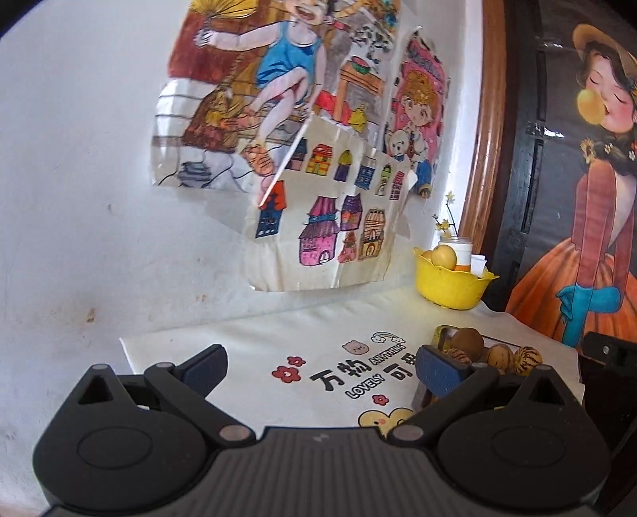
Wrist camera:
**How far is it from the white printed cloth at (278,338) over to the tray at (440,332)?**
About 0.279 m.

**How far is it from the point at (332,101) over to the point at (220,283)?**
About 0.320 m.

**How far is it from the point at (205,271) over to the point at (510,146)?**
About 0.970 m.

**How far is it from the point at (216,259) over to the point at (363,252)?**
About 0.295 m.

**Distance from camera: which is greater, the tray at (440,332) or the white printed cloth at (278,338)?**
The tray.

